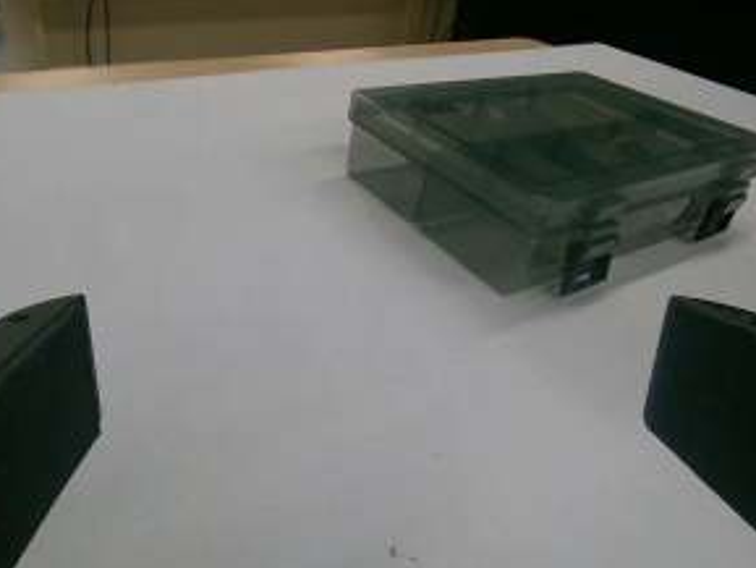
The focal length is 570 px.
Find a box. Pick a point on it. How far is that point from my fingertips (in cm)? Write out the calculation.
Where the fingertips would meet: at (362, 338), depth ~ 11.2 cm
Box: at (566, 195), depth ~ 22.7 cm
Ahead = object depth - fingertip depth = 22.7 - 11.2 = 11.5 cm
Right of the fingertips ~ 9.3 cm
Down from the fingertips ~ -5.1 cm
Distance = sqrt(ahead**2 + right**2 + down**2) = sqrt(11.5**2 + 9.3**2 + (-5.1)**2) = 15.6 cm
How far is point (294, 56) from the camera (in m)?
0.567
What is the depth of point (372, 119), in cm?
28.4
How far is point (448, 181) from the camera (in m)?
0.249
